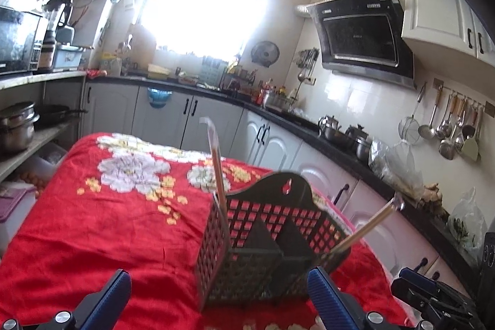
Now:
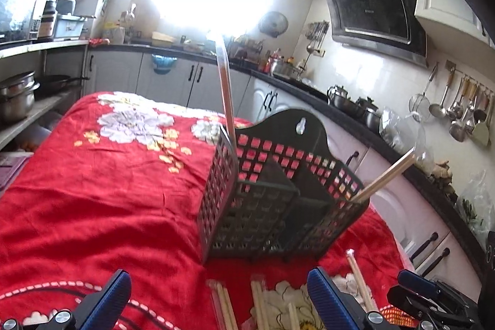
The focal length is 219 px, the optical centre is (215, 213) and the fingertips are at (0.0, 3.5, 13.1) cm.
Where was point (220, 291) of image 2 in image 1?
out of view
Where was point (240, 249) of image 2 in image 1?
[233, 298]
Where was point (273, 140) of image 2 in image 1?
[261, 202]
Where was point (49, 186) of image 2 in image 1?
[57, 237]
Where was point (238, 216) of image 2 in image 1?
[230, 275]
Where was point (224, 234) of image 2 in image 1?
[219, 288]
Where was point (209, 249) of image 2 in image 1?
[206, 299]
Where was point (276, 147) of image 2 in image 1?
[264, 208]
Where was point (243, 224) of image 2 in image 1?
[234, 281]
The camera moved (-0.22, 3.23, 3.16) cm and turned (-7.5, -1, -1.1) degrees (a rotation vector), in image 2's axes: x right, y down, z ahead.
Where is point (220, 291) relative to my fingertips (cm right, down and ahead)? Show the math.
Same point in image 1: out of view, so can't triangulate
Depth ≈ 19.9 cm
Right of the camera ≈ 0.5 cm
Down from the camera ≈ 7.5 cm
From the fingertips = (right, down, depth) − fingertips = (0.5, 7.5, 19.9) − (0.0, 3.5, 13.1) = (0.5, 4.0, 6.8) cm
Between the fingers? no
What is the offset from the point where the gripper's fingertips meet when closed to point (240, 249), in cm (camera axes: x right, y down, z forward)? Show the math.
Same point in image 1: (233, 298)
Lens distortion: too large to triangulate
Depth ≈ 22.9 cm
Right of the camera = (x − centre x) × depth / focal length = (240 − 215) × 22.9 / 219 = 2.6 cm
Down from the camera = (y − centre y) × depth / focal length = (249 − 213) × 22.9 / 219 = 3.8 cm
From the fingertips = (right, down, depth) − fingertips = (2.6, 3.8, 22.9) − (0.0, 3.5, 13.1) = (2.6, 0.3, 9.8) cm
Between the fingers? no
